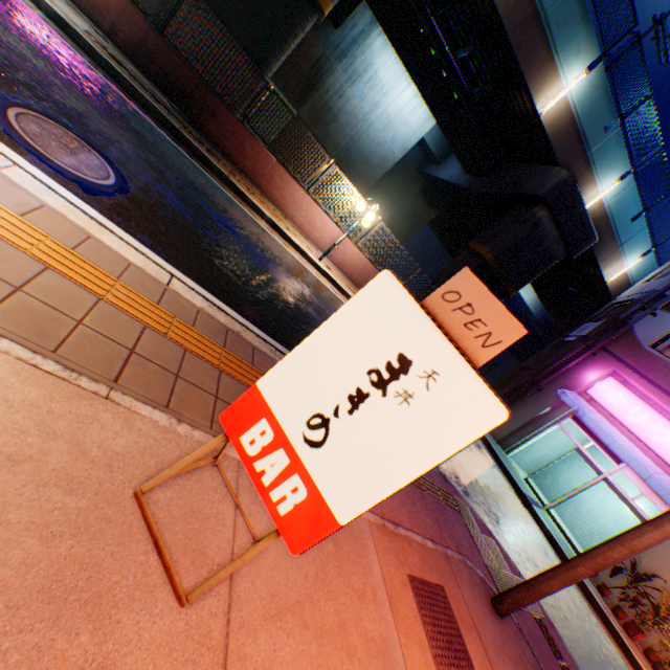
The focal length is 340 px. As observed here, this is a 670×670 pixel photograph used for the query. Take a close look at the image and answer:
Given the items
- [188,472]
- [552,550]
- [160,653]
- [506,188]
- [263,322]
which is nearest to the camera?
[160,653]

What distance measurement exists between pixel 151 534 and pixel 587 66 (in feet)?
59.8

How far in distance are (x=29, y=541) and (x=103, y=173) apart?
429cm

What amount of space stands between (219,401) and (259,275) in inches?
146

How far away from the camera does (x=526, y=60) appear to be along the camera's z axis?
38.9ft

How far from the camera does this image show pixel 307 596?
6.89 feet

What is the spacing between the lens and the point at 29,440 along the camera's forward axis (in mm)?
1521

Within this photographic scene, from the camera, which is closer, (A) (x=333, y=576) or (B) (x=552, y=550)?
(A) (x=333, y=576)

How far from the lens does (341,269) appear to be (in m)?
12.5

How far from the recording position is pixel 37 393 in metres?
1.68

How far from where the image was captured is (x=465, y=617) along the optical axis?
3.36m

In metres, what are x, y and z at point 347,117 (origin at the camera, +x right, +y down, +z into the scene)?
(0.70, -12.60, 19.44)

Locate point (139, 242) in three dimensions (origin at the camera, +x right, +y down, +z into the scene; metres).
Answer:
(-2.17, -1.03, 3.72)

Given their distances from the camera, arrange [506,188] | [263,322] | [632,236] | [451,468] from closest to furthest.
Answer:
[263,322]
[451,468]
[506,188]
[632,236]

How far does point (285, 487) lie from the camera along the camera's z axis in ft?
5.31

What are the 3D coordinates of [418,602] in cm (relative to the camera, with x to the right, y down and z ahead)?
(73, 234, 293)

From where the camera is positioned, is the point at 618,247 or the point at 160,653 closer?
the point at 160,653

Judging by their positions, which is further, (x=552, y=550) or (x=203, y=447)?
(x=552, y=550)

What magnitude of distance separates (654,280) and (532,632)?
17100mm

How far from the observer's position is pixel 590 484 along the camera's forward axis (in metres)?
12.0

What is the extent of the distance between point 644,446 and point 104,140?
55.7ft

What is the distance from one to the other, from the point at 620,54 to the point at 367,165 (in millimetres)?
12171

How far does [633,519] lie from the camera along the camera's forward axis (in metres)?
12.8
